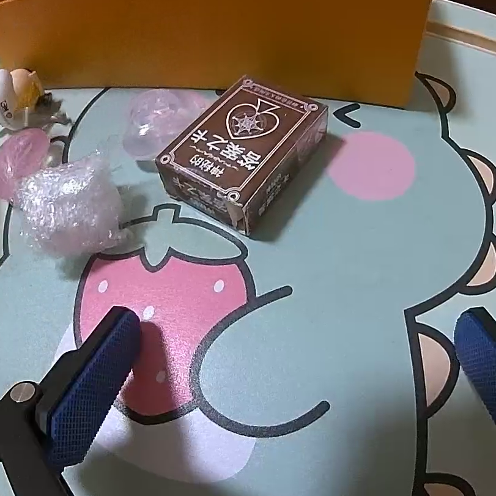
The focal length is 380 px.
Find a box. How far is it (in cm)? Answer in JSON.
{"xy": [240, 154], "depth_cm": 12.5}
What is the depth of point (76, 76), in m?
0.174
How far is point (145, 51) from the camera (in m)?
0.156
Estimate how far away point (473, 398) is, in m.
0.098
